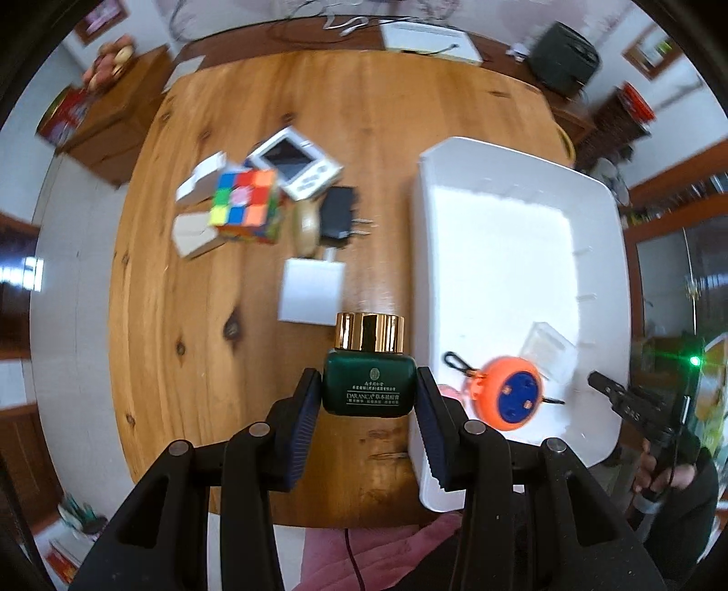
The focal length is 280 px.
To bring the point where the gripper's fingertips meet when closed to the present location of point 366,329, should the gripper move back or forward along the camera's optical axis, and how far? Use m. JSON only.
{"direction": "back", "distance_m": 0.018}

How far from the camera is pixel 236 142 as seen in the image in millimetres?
275

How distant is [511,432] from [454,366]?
0.117 m

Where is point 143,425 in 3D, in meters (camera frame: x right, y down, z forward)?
(-0.272, 0.150, 0.238)

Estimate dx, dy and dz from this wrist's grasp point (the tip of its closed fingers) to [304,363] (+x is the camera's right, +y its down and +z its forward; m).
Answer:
(-0.058, 0.022, 0.130)

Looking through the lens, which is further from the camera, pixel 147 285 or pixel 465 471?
pixel 147 285

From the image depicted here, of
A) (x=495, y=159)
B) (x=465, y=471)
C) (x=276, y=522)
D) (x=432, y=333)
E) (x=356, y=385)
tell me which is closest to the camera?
(x=465, y=471)

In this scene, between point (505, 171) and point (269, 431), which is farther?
point (505, 171)

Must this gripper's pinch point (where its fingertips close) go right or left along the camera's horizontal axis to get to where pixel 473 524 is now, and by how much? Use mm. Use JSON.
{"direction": "right", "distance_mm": 23}

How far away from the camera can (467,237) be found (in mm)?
280

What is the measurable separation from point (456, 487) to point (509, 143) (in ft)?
1.311

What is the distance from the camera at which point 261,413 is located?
0.831 ft

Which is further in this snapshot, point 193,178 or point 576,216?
point 576,216

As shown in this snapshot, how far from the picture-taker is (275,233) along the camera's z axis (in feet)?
0.838

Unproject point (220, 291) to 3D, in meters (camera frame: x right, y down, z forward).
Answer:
(-0.149, -0.013, 0.261)

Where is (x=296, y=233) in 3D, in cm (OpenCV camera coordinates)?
(-5.9, -6.1, 23.3)

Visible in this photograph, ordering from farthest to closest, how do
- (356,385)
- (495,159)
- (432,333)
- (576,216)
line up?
(576,216), (495,159), (432,333), (356,385)

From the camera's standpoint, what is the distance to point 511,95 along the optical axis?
31.1 centimetres

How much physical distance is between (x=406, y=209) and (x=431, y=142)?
4.05 inches

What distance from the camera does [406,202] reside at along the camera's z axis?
28.1 cm

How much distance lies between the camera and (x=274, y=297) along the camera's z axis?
0.264 meters

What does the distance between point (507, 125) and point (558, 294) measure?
249 millimetres

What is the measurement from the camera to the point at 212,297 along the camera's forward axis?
0.259 m

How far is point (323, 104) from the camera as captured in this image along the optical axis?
0.287 metres

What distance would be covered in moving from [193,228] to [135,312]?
0.131 m

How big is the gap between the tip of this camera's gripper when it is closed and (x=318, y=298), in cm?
12.1

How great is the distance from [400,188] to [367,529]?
39.6 cm
